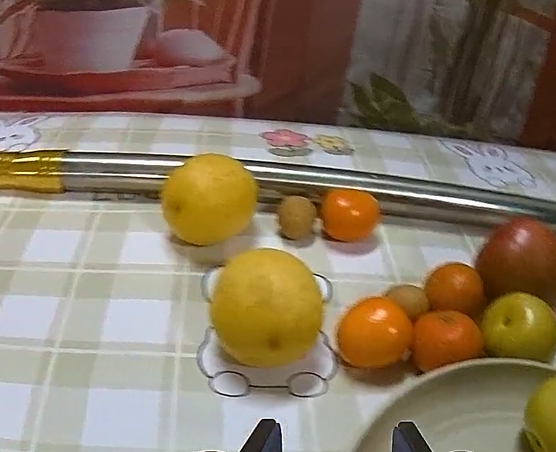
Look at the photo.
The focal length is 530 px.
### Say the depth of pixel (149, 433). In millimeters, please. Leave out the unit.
220

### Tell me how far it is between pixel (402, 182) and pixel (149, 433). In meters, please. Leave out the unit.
0.242

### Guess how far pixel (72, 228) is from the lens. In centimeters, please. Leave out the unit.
33.0

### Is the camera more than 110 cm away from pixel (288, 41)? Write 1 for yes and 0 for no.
0

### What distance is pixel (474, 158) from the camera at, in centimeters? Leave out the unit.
49.2

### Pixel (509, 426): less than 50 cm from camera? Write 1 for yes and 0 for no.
1

